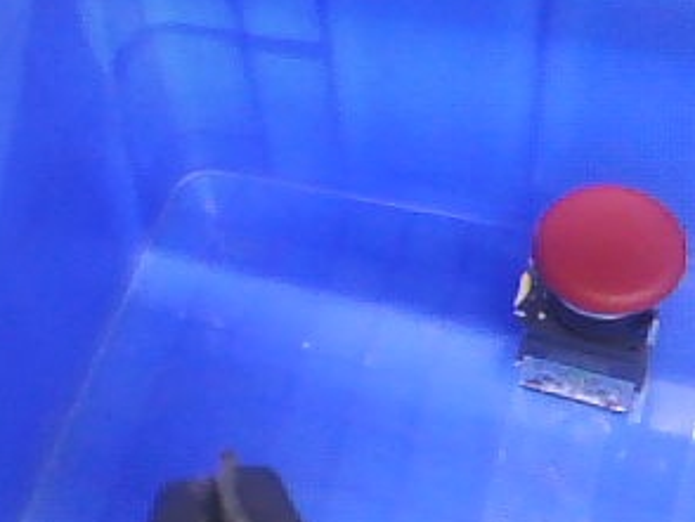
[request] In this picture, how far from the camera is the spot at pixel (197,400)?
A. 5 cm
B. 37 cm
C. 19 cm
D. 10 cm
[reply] B.
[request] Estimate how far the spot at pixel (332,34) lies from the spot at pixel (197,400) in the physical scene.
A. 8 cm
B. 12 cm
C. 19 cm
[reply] B.
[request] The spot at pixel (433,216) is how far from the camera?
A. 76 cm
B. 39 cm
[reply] B.
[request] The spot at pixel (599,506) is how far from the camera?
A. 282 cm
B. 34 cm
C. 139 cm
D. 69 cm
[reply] B.
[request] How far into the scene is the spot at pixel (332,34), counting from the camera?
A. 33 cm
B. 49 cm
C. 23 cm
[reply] A.
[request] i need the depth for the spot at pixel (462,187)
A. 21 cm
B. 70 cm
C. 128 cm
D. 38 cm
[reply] D.
